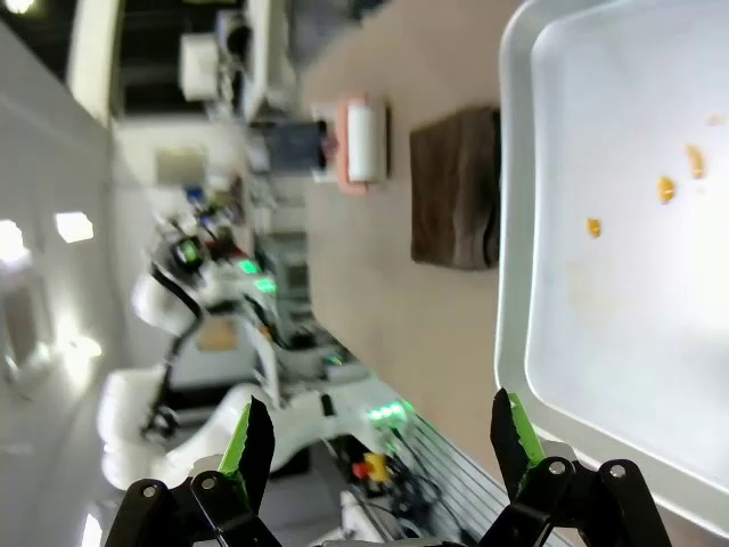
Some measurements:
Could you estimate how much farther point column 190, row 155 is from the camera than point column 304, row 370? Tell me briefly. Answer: Around 7.4 ft deeper.
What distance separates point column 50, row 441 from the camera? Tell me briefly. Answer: Close to 7.4 ft.
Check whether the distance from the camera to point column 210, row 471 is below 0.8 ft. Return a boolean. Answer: True
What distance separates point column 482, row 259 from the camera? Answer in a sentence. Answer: That's 1.3 ft.
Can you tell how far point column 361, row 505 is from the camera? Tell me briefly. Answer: 3.4 ft or so.
